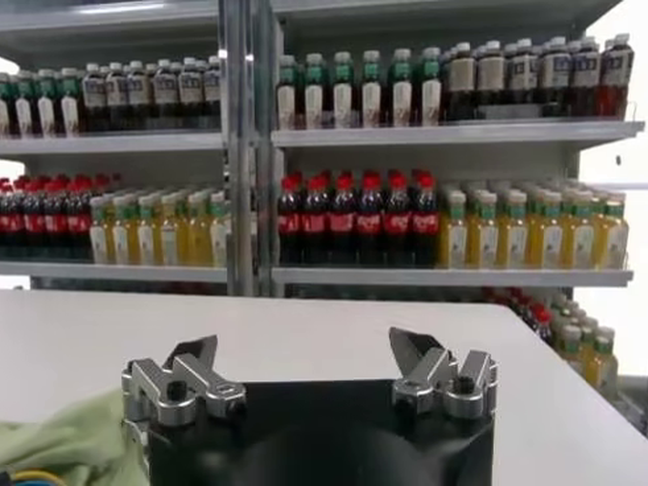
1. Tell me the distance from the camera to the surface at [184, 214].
118.9 cm
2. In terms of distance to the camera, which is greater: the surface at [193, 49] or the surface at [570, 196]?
The surface at [193, 49]
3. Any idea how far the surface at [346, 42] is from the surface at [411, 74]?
33.4 cm
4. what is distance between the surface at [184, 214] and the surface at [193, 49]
55.4 cm
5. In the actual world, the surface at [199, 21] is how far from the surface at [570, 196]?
103.9 cm
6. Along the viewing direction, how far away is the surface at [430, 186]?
109.5 cm
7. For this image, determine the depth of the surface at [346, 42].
132.6 cm
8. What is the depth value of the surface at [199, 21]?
113.3 cm
